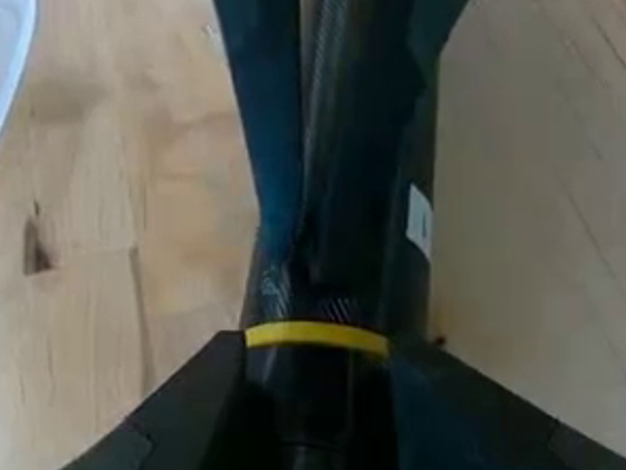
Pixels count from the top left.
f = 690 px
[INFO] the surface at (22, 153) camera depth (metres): 0.166
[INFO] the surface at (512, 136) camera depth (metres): 0.165
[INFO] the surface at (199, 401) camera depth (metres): 0.078
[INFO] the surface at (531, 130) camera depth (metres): 0.166
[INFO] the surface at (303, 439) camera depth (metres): 0.097
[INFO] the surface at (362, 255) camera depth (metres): 0.108
